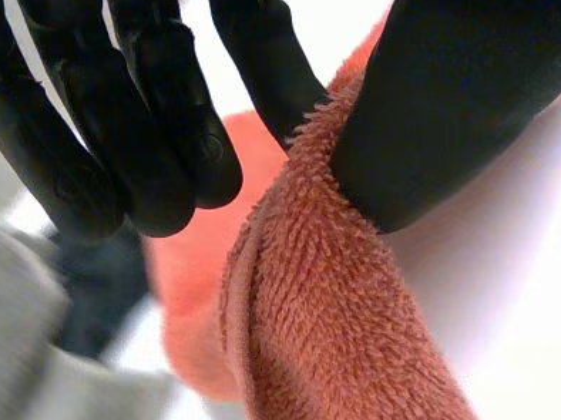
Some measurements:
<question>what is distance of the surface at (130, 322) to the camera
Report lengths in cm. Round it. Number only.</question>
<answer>35</answer>
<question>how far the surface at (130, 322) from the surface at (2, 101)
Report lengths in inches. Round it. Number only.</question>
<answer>10</answer>
